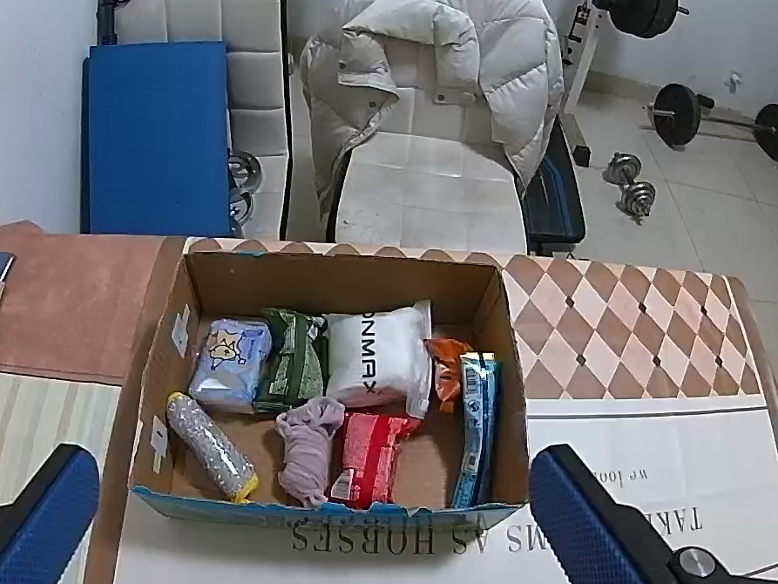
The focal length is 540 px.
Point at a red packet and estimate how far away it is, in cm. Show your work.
Pixel: (371, 456)
Endpoints: (342, 448), (397, 466)
Apparent span = sqrt((397 - 342)^2 + (466 - 448)^2) = 58 px
Actual span: about 5.6 cm
Depth = focal length * actual span / apparent span = 540 * 5.6 / 58 = 52.1 cm
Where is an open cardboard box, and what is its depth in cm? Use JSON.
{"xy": [509, 347], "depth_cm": 48.6}
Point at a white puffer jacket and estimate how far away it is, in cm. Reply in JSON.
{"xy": [439, 50], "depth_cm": 107.9}
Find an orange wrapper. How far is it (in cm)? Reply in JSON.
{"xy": [443, 369], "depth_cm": 53.0}
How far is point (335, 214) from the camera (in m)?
1.119
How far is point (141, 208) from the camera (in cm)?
102.2
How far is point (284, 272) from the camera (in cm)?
55.4
